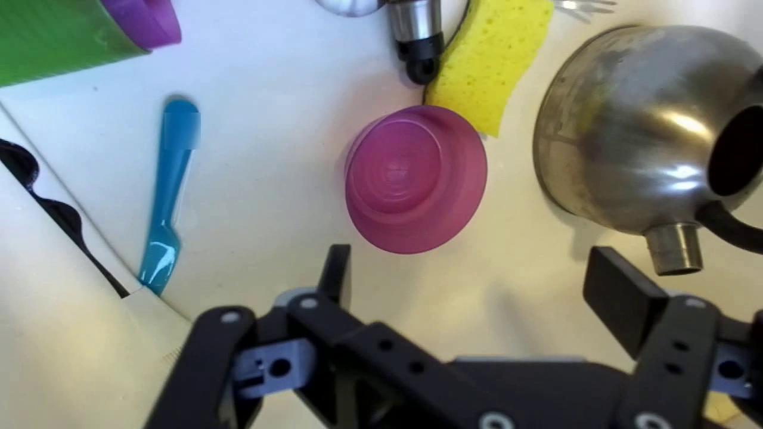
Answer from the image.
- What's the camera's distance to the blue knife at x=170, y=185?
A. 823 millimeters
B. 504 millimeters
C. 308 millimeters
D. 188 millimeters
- C
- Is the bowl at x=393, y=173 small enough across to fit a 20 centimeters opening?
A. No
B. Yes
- B
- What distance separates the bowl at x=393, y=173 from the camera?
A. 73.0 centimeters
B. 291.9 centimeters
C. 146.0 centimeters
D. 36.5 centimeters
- D
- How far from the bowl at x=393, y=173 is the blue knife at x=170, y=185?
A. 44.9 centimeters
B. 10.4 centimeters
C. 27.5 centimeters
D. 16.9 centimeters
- D
